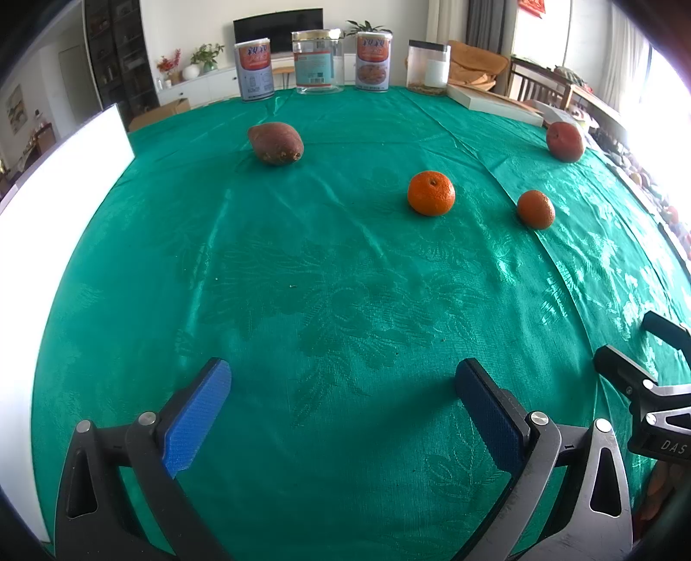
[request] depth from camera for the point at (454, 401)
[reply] about 10.0 cm
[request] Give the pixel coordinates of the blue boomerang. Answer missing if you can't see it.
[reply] missing
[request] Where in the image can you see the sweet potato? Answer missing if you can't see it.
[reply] (275, 143)
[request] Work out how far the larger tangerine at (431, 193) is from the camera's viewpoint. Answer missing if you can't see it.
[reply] about 15.4 cm
